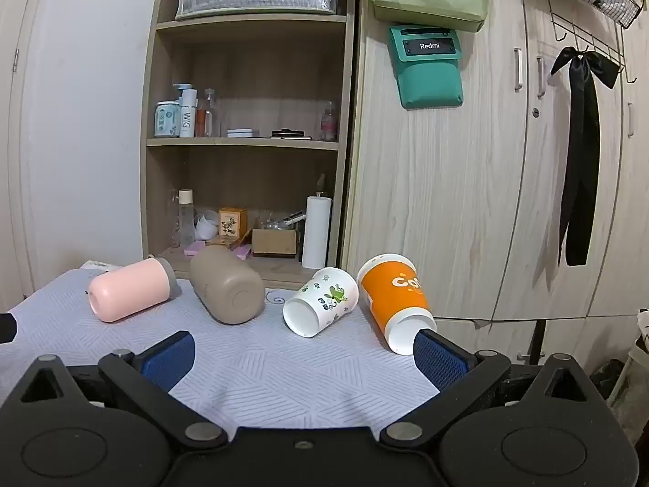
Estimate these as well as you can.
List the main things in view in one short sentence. A pink cup, a brown cup-like container, two paper cups, a pale patterned cloth, shelves with bottles and boxes, wooden cabinet doors, a green pouch, a black ribbon and a black gripper are in view.
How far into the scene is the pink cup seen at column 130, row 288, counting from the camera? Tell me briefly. Estimated at 14.9 inches.
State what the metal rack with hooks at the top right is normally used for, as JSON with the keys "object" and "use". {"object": "metal rack with hooks", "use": "hanging things up"}
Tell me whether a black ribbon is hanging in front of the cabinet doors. Yes, it is.
